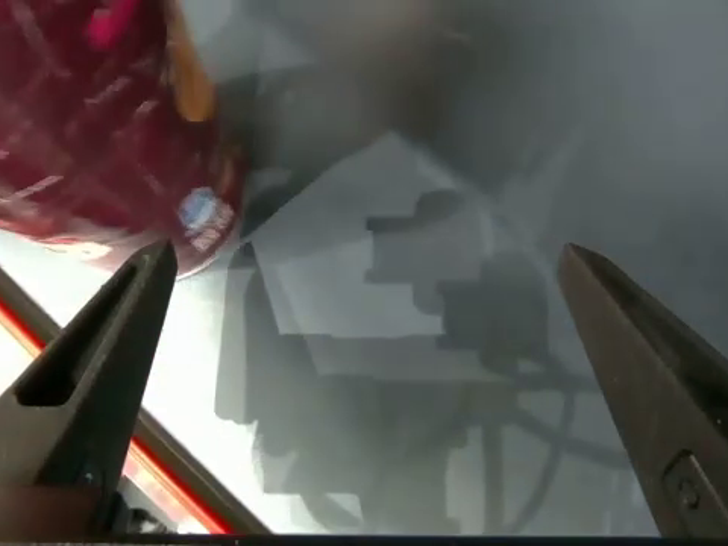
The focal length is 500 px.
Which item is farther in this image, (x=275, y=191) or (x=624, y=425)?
(x=275, y=191)

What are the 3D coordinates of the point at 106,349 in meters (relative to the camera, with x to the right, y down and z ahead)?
(-0.044, 0.013, 0.083)

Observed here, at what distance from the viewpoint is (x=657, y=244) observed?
195 millimetres

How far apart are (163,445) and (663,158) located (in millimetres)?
216

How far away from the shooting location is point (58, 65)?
0.07 metres

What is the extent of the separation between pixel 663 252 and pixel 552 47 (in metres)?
0.09

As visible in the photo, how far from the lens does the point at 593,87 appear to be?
20.5 cm

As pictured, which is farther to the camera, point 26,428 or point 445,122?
point 445,122

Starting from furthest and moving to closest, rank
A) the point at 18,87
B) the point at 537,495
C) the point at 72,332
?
1. the point at 537,495
2. the point at 72,332
3. the point at 18,87

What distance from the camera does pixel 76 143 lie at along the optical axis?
0.266ft

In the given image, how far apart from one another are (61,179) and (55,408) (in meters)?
0.04

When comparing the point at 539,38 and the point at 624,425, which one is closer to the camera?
the point at 624,425

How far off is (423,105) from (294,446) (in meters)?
0.14

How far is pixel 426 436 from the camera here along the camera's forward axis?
6.72 inches

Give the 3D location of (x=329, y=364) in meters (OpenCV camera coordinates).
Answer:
(-0.012, 0.032, 0.171)

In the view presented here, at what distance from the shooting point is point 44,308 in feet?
0.54

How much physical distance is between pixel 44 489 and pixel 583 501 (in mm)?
168

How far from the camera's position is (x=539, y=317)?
184 millimetres

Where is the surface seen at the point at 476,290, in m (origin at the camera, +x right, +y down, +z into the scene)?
(0.041, 0.007, 0.183)

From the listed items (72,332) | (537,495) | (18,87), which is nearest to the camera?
(18,87)

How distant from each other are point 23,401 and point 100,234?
0.05m

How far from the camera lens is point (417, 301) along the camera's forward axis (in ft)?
0.59

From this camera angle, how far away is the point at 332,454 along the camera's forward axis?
166 mm
